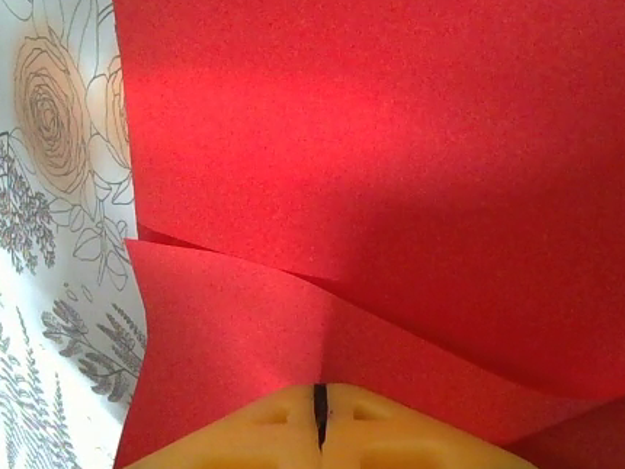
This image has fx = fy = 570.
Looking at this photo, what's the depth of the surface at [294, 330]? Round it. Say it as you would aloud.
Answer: nine centimetres
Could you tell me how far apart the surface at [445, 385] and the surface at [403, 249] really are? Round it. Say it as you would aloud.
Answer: two centimetres
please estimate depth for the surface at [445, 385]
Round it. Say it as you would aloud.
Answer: eight centimetres
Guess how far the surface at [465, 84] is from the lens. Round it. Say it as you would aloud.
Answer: six centimetres
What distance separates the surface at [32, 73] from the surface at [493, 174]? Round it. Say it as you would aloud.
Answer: twelve centimetres
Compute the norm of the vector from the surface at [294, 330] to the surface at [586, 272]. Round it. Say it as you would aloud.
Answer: five centimetres
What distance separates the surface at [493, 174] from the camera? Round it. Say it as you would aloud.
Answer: seven centimetres
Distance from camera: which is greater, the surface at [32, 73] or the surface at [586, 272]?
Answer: the surface at [32, 73]
